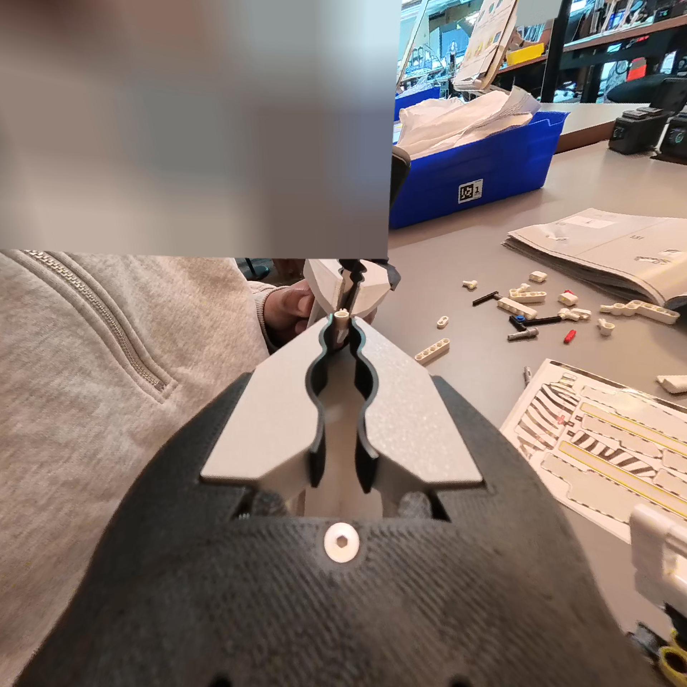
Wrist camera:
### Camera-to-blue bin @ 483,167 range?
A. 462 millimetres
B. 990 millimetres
A

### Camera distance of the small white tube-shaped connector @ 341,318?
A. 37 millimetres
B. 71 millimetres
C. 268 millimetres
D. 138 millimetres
D

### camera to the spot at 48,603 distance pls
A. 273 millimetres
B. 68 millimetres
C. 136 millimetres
C

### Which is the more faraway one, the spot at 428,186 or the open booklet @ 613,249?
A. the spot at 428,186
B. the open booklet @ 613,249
A

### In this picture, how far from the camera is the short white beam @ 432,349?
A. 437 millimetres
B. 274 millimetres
B

